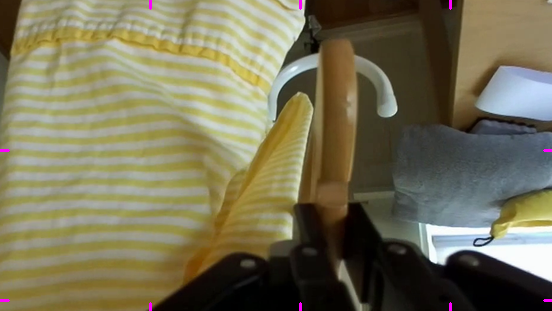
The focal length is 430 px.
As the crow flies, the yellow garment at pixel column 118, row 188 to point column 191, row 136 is 4.1 centimetres.
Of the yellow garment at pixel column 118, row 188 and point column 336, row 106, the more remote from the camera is the yellow garment at pixel column 118, row 188.
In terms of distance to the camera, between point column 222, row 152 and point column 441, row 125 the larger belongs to point column 441, row 125.
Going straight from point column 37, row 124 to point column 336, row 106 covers 13.9 centimetres.
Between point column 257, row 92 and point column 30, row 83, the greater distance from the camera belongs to point column 257, row 92.
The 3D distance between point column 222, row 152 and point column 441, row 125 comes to 67.6 centimetres.
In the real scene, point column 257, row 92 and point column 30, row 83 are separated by 11.3 centimetres, point to point.
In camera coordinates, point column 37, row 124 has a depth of 19.5 centimetres.
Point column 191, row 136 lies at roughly 20.4 centimetres from the camera.
